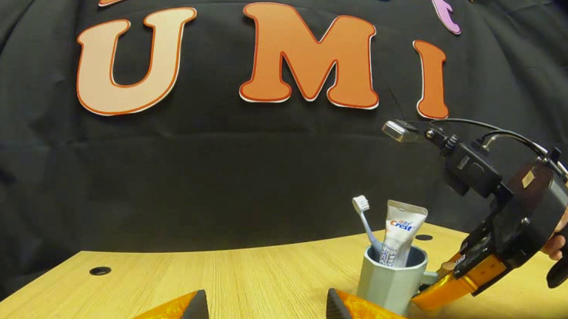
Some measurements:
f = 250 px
Input: Camera distance of the spot at pixel 357,30 in millimetres? Reply in plain English.
Output: Roughly 586 millimeters.
Input: Need depth of the spot at pixel 212,217 from the camera. Give it in millimetres. Reply in plain English.
Output: 551 millimeters.
Input: Give me the depth of the spot at pixel 475,217. Give it in millimetres. Reply in plain English.
Output: About 773 millimeters from the camera.
Input: In three-dimensional space, how far apart are the spot at pixel 212,217 and the spot at pixel 357,30 in millimetres? Reply in plain English.
Output: Somewhere around 689 millimeters.
